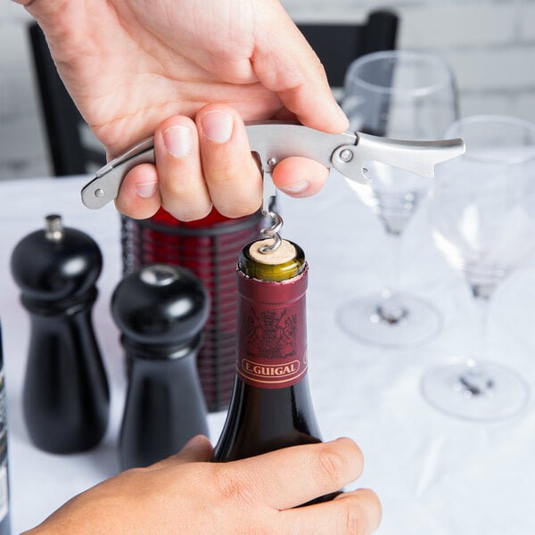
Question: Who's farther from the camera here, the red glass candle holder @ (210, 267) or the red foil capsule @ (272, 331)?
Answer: the red glass candle holder

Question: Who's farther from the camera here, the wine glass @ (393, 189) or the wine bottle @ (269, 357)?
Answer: the wine glass

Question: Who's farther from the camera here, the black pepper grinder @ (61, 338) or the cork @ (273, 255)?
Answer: the black pepper grinder

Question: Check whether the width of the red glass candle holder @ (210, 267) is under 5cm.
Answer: no

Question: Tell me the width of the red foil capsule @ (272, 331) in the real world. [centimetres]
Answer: 3.0cm

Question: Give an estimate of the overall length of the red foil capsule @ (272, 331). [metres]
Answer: 0.047m

